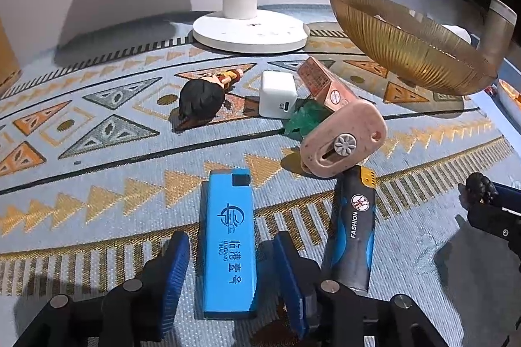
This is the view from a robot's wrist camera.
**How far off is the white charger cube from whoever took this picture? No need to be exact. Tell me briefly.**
Maybe 17 cm.

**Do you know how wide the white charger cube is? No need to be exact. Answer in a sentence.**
That'd be about 3 cm.

